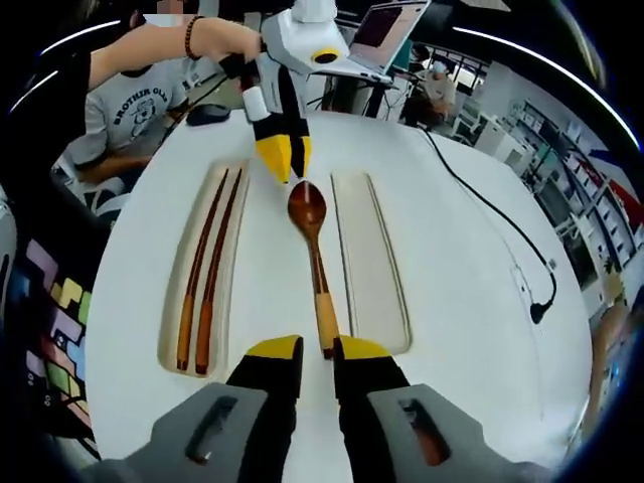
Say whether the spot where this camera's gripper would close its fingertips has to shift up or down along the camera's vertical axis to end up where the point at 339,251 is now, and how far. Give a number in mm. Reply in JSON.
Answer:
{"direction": "up", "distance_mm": 46}

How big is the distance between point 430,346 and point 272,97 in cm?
27.3

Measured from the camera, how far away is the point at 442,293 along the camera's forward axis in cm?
19.6

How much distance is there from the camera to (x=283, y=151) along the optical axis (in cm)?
18.5

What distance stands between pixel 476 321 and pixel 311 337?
18.7 centimetres

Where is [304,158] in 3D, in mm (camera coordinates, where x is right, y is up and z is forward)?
(-16, 87, 210)

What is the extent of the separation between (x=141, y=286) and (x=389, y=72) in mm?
557

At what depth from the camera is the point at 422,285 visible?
0.198 meters

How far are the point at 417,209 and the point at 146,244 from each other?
0.335m

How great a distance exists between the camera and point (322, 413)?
0.119 m

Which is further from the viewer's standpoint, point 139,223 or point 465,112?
point 465,112

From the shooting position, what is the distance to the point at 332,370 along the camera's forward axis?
14.0 centimetres

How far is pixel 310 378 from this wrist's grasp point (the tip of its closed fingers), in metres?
0.051

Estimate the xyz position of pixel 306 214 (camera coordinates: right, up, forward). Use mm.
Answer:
(-14, 27, 212)

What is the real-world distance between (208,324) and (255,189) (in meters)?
0.160

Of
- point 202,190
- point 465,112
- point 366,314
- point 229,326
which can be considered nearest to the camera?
point 229,326

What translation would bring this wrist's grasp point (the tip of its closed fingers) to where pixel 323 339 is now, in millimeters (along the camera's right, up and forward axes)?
(-9, -20, 23)

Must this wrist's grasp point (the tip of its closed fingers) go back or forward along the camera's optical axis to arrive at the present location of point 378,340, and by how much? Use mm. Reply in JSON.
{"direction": "forward", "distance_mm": 32}

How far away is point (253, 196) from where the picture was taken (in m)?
0.232

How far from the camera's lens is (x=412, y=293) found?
0.626 feet

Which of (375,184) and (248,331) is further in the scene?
(375,184)

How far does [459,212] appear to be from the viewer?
0.287m

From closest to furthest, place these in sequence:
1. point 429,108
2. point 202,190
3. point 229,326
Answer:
point 229,326
point 202,190
point 429,108

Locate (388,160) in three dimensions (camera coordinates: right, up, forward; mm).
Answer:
(119, 139, 334)

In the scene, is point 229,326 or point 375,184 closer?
point 229,326

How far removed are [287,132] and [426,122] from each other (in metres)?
2.212

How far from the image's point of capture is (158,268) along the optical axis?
0.160 metres
